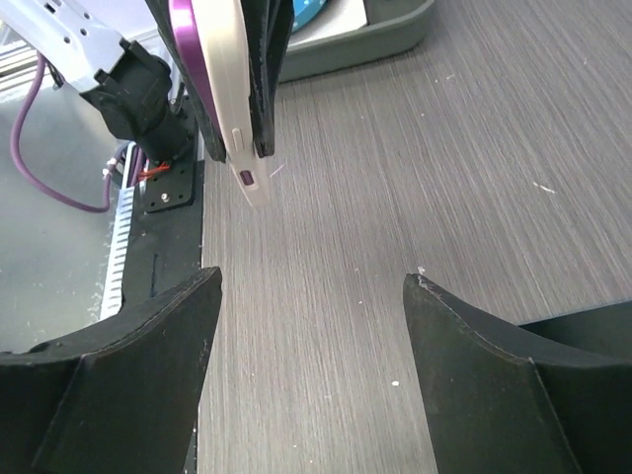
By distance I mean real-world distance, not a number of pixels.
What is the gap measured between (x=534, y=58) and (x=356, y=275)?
0.337m

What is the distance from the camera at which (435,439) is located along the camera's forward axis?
11.1cm

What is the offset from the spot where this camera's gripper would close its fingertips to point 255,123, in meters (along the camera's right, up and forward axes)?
(-0.022, 0.063, 0.005)

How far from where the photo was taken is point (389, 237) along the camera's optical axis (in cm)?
39.8

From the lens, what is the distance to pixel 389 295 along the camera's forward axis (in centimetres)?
37.1

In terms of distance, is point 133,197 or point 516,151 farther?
point 133,197

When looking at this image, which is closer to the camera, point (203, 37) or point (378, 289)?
point (203, 37)

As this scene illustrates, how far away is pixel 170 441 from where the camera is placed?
102 millimetres

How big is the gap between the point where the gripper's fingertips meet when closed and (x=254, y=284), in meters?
0.275

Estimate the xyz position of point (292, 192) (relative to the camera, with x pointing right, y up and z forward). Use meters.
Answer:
(-0.029, 0.052, 0.456)

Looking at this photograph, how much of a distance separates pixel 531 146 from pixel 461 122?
79mm

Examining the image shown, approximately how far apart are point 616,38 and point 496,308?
0.355 metres

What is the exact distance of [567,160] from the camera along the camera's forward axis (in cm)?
38.6

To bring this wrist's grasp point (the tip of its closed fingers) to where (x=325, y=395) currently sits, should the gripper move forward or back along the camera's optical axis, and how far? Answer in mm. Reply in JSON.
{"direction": "forward", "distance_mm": 195}

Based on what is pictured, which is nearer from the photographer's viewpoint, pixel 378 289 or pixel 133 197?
pixel 378 289

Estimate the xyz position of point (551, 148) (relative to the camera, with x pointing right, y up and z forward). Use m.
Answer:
(0.242, 0.091, 0.396)

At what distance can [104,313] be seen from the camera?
1.460 feet

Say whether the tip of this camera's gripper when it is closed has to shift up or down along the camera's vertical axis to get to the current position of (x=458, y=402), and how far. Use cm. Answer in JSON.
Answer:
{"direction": "down", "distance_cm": 2.2}

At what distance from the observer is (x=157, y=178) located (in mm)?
514

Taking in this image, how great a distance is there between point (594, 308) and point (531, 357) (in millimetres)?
320

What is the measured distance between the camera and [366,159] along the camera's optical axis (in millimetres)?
450

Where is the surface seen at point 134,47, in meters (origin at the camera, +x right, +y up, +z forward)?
(-0.197, 0.203, 0.413)

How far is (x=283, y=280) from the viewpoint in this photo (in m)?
0.407

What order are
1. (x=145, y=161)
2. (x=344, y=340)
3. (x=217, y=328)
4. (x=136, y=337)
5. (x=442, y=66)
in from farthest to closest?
(x=145, y=161) → (x=442, y=66) → (x=217, y=328) → (x=344, y=340) → (x=136, y=337)

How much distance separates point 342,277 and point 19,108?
70.3 centimetres

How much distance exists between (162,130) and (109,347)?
1.501ft

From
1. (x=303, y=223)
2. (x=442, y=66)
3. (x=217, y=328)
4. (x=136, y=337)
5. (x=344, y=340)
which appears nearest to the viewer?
(x=136, y=337)
